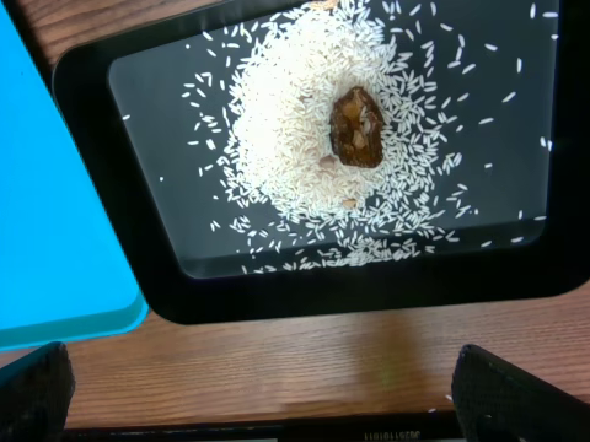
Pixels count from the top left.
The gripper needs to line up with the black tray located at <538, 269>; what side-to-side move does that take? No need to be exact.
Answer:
Right by 7 inches
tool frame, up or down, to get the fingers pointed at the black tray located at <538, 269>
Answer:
Down
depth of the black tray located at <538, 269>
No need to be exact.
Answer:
Around 9 inches
